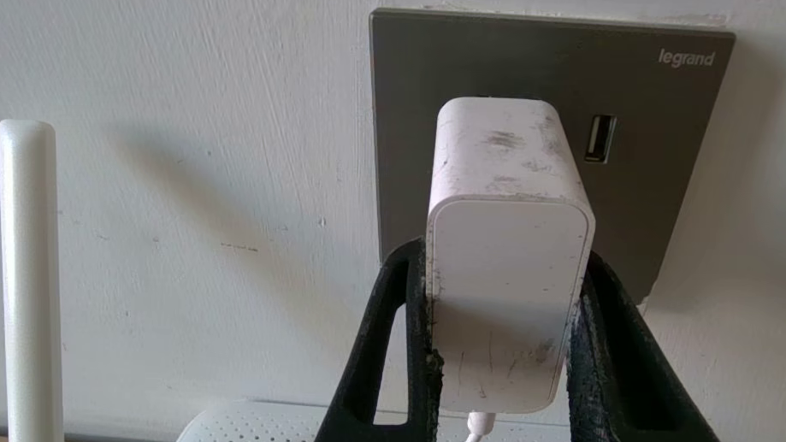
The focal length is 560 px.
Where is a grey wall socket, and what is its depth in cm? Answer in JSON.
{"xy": [637, 73], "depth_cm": 13.3}
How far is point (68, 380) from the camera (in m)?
0.217
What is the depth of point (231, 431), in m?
0.217
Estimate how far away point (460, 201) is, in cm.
9.6
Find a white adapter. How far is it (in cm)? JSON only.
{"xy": [508, 215], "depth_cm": 9.7}
